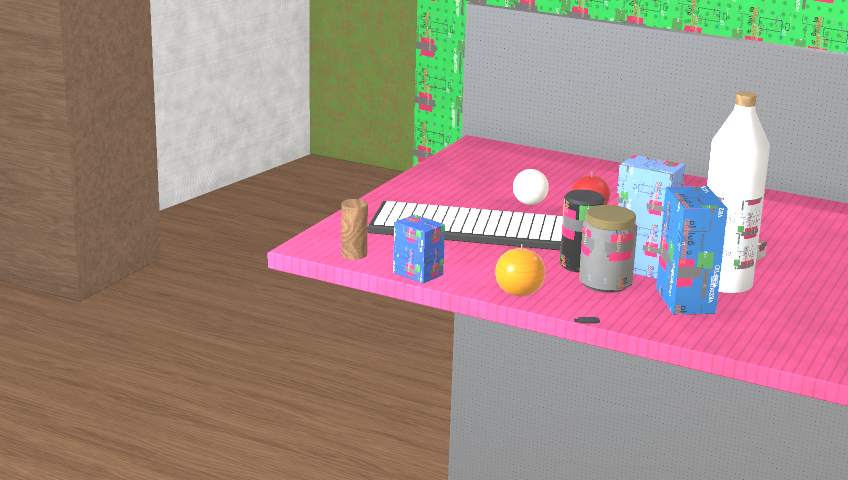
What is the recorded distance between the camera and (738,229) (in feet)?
7.18

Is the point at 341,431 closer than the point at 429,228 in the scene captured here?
No

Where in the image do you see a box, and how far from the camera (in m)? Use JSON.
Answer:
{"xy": [419, 248], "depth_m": 2.211}

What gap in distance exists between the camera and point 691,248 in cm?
210.5

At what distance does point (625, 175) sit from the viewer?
2.24 m

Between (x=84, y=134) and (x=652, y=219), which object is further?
(x=84, y=134)

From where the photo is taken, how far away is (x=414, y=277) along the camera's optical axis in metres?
2.24

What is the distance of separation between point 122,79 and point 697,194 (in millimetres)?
2459

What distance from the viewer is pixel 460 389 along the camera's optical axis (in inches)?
124.88

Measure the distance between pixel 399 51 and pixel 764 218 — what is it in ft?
9.35

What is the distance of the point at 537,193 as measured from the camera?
8.331 feet

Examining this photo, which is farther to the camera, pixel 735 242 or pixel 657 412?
pixel 657 412

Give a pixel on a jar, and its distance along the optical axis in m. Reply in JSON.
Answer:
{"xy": [608, 248], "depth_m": 2.181}

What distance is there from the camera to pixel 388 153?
538.9cm

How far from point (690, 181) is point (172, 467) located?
56.44 inches

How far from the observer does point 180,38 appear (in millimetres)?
4820

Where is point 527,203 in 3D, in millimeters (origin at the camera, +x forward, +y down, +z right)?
(2558, -66, 187)

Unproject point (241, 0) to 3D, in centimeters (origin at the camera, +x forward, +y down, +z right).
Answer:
(502.5, -85.0, -64.8)

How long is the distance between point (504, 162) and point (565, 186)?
171 mm
